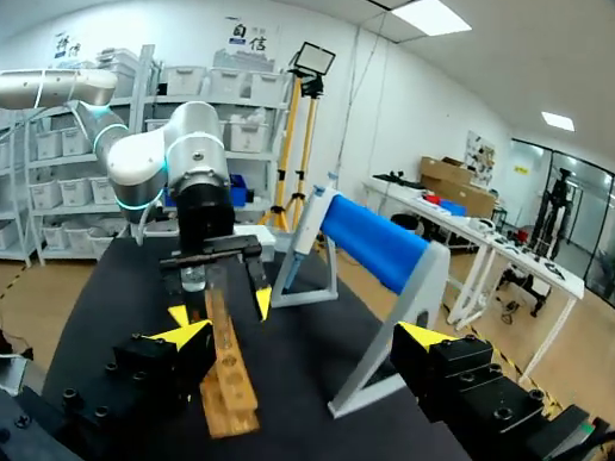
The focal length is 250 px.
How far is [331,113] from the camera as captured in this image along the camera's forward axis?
250.2cm

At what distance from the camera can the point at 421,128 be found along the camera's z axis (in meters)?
3.011

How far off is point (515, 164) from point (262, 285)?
612.0cm

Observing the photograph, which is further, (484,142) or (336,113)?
(484,142)

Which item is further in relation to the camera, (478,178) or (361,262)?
(478,178)

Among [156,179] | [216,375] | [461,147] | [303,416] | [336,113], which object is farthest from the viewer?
[461,147]

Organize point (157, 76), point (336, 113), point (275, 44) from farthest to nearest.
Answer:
point (336, 113) > point (275, 44) > point (157, 76)

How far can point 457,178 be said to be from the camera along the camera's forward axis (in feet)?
10.258

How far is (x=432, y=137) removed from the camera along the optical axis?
3138 millimetres

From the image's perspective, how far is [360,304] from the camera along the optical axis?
578 mm

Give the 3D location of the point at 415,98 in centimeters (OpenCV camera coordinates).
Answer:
(143.8, -177.3, 280.6)

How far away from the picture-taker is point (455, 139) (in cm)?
334.3

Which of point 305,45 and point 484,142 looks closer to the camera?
point 305,45

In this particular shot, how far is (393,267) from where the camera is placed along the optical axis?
10.99 inches

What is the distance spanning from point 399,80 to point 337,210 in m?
3.127

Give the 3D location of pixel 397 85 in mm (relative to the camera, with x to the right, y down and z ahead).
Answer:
(1134, -1840, 2649)

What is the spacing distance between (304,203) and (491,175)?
13.738 feet

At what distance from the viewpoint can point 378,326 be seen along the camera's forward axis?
50.1 cm

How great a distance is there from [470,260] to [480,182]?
6.372 ft

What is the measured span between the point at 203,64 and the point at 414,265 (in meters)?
2.486

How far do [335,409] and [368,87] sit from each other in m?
3.042

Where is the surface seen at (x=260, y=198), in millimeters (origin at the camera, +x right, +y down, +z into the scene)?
(-407, -280, 2147)

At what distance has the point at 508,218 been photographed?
4147 mm
